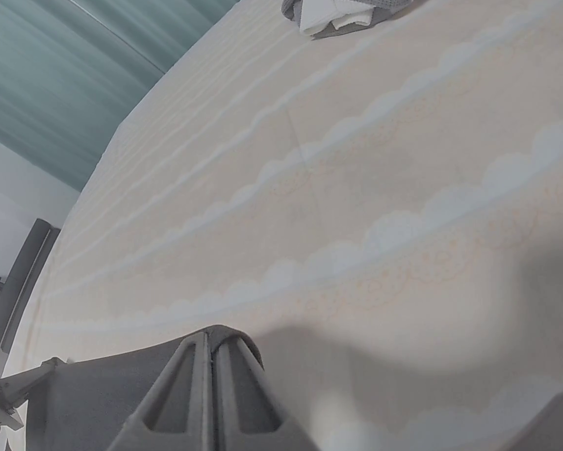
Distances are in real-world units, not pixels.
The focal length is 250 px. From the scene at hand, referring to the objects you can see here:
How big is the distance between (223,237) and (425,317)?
0.427 ft

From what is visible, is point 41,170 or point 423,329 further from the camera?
point 41,170

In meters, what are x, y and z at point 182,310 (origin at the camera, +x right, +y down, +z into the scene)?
(-0.066, 0.061, 0.164)

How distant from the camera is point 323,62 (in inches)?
8.10

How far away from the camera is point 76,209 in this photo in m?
0.72

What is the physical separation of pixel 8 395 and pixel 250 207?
0.34 m

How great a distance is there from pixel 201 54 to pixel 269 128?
2.074 ft

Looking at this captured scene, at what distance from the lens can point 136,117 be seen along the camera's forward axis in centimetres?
85.7

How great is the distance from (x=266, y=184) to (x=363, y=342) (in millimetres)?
116

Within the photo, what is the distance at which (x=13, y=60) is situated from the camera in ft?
2.77

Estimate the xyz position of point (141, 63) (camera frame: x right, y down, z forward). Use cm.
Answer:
(-77.1, -96.9, 116.3)

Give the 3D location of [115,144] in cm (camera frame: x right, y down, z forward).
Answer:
(-68.3, -34.4, 87.9)

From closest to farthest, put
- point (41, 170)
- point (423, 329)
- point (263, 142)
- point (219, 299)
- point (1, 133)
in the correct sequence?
point (423, 329), point (219, 299), point (263, 142), point (1, 133), point (41, 170)

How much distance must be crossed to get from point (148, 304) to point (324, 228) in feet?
0.52

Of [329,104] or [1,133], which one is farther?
[1,133]

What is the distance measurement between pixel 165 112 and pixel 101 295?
0.44m

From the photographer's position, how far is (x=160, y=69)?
1.22 metres

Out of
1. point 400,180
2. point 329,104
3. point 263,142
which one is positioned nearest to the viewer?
point 400,180

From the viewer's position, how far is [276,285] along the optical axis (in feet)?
0.44

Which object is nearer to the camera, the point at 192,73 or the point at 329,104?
the point at 329,104

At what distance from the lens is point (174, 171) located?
29.1cm

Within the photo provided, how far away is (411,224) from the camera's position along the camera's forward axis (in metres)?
0.11

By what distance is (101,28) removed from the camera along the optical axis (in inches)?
36.49
